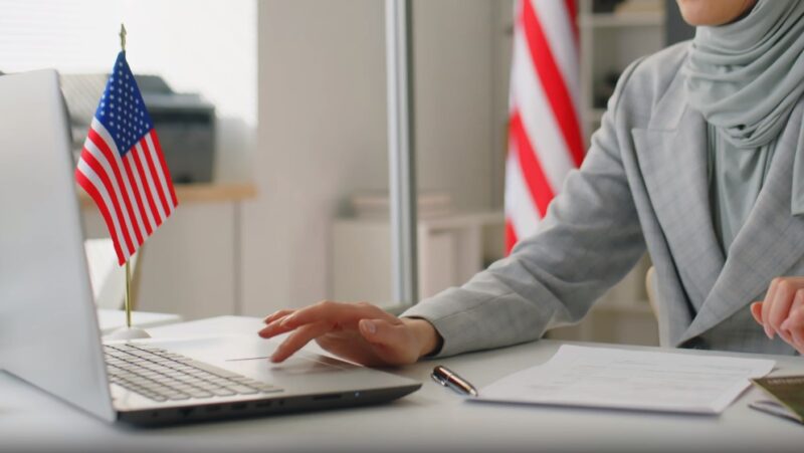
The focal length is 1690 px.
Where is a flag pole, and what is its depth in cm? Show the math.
Pixel: (129, 270)
Edge pixels: (120, 26), (129, 336)
Size in the image = √((129 - 120)² + (336 - 26)²) = 310 px
Actual size ≈ 35.3 cm
Distance from the camera = focal length · actual size / size in the image = 1690 · 35.3 / 310 = 192.4 cm
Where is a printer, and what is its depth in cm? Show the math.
Pixel: (166, 116)
Edge pixels: (61, 83), (214, 146)
Size in the image = √((214 - 61)² + (146 - 83)²) = 165 px
Actual size ≈ 36.9 cm
Distance from the camera = focal length · actual size / size in the image = 1690 · 36.9 / 165 = 377.9 cm
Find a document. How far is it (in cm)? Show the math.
Pixel: (630, 381)
Edge pixels: (473, 399), (772, 369)
Size in the image = √((772 - 473)² + (399 - 369)²) = 301 px
Actual size ≈ 27.9 cm
Distance from the camera = focal length · actual size / size in the image = 1690 · 27.9 / 301 = 156.6 cm
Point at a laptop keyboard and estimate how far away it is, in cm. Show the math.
Pixel: (174, 376)
Edge pixels: (108, 364), (280, 390)
Size in the image = √((280 - 108)² + (390 - 364)²) = 174 px
Actual size ≈ 15.9 cm
Distance from the camera = focal length · actual size / size in the image = 1690 · 15.9 / 174 = 154.4 cm
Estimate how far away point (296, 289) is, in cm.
422.3
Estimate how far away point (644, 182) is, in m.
2.096
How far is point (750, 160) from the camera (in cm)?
203.8
